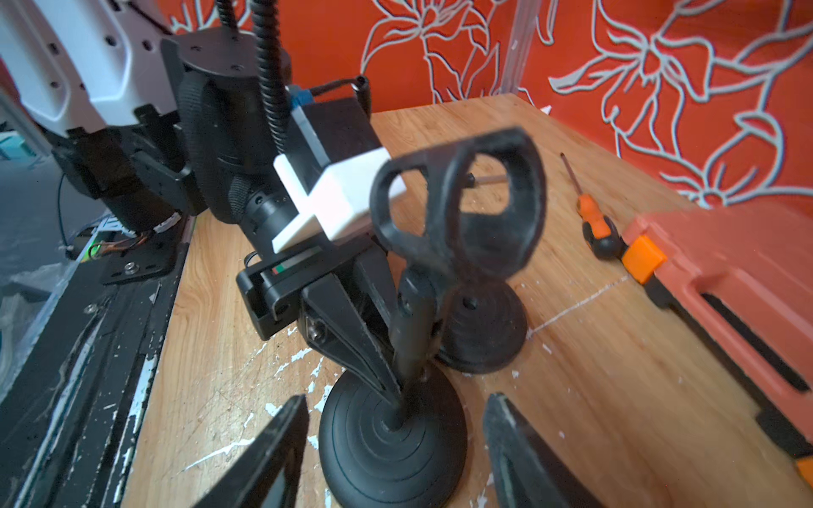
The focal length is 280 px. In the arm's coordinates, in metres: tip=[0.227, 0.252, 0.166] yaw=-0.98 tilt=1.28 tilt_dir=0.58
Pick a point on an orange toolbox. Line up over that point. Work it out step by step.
Orange toolbox: at (724, 263)
Going straight down, the gripper lands at: (395, 491)
Error right in the picture: about 0.306 m
Error up in the picture: about 0.153 m
Picture right, in the arm's axes = (cos(yaw), sin(yaw)) = (cos(-0.98), sin(-0.98)) = (0.557, -0.830)
Picture up, in the arm's axes = (-sin(yaw), cos(yaw)) = (0.830, 0.557)
Move = error right * picture right + error up * picture up = 0.306 * (0.557, -0.830) + 0.153 * (0.830, 0.557) = (0.297, -0.169) m
Goal = tip + move = (0.227, 0.252) + (0.297, -0.169) = (0.524, 0.083) m
Length of the move = sqrt(0.297^2 + (-0.169)^2) = 0.342 m
Lined up to begin with (within 0.02 m)? 0.342 >= 0.02, so no
